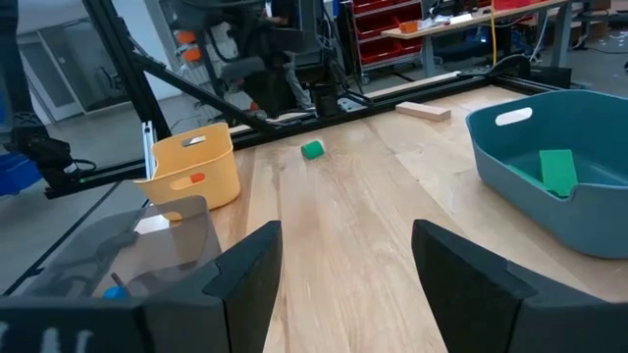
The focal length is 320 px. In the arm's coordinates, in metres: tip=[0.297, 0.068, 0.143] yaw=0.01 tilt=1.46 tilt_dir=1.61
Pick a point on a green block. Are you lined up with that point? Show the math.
Green block: pixel (556, 158)
Where the gripper would land if lowered vertically: below the image
Gap right in the image ≈ 0.230 m
Gap up in the image ≈ 0.234 m
Image right, in the arm's axes = (cos(yaw), sin(yaw)) = (cos(0.01), sin(0.01)) = (1.000, 0.010)
Image up, in the arm's axes = (-sin(yaw), cos(yaw)) = (-0.010, 1.000)
Move = gap right × image right + gap up × image up = 0.230 × (1.000, 0.010) + 0.234 × (-0.010, 1.000) = (0.228, 0.236) m
Target = tip + move = (0.297, 0.068) + (0.228, 0.236) = (0.525, 0.304) m
Length of the move = √(0.228² + 0.236²) = 0.328 m
Lined up (within 0.02 m)? 0.328 ≥ 0.02, so no
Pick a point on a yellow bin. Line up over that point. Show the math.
Yellow bin: pixel (197, 170)
Where the gripper would land if lowered vertically: below the image
Gap right in the image ≈ -0.197 m
Gap up in the image ≈ 0.297 m
Image right, in the arm's axes = (cos(yaw), sin(yaw)) = (cos(0.01), sin(0.01)) = (1.000, 0.010)
Image up, in the arm's axes = (-sin(yaw), cos(yaw)) = (-0.010, 1.000)
Move = gap right × image right + gap up × image up = -0.197 × (1.000, 0.010) + 0.297 × (-0.010, 1.000) = (-0.200, 0.295) m
Target = tip + move = (0.297, 0.068) + (-0.200, 0.295) = (0.097, 0.363) m
Length of the move = √((-0.200)² + 0.295²) = 0.356 m
Already lined up (within 0.02 m)? 0.356 ≥ 0.02, so no
